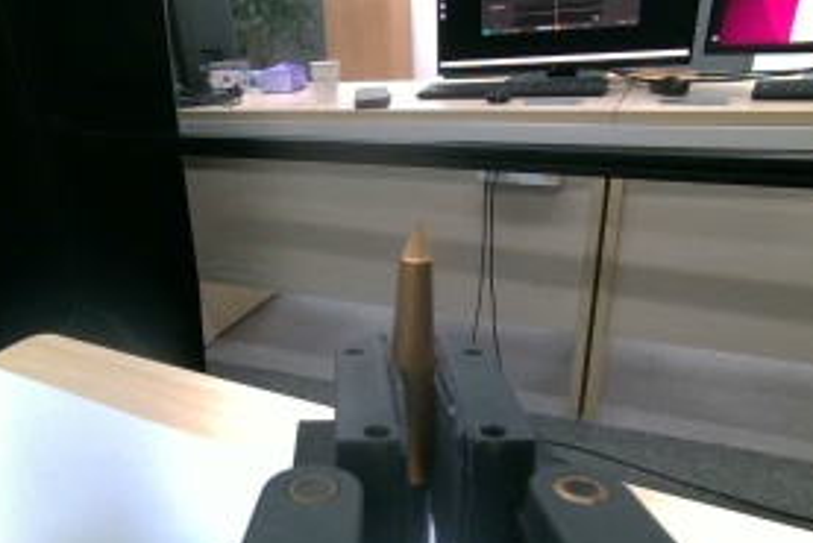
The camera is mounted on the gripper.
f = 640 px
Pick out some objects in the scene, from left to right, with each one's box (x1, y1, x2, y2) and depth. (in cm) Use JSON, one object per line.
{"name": "purple box", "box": [258, 62, 308, 94], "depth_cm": 192.8}
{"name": "black keyboard", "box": [417, 76, 608, 100], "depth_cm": 149.2}
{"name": "black computer mouse", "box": [649, 76, 690, 97], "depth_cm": 133.1}

